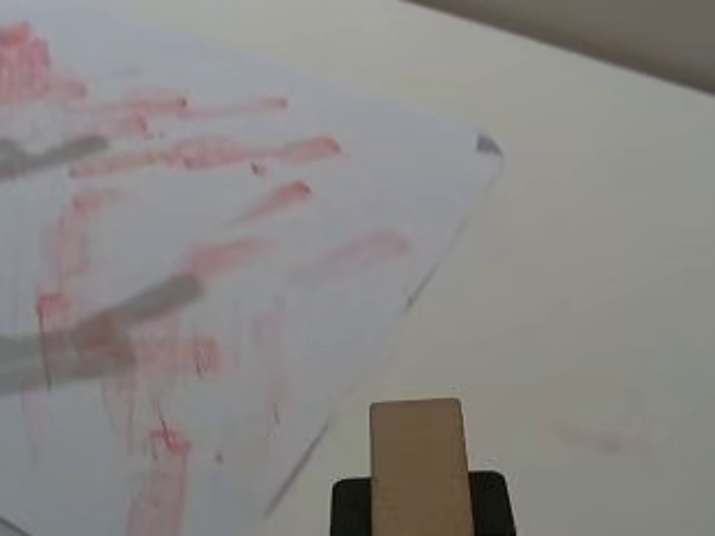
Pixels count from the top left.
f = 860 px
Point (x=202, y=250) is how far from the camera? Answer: It's 0.290 meters away.
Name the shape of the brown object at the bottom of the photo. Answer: The brown object looks rectangular.
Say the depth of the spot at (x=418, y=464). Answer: Depth: 0.159 meters.
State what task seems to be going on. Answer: The gripper seems to be making or wiping red marks on a white surface, while holding a brown block.
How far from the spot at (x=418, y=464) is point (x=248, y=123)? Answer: Roughly 0.209 meters.
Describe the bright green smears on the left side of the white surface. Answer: The smears on the left are not green; they are red and pinkish, with some gray ones.
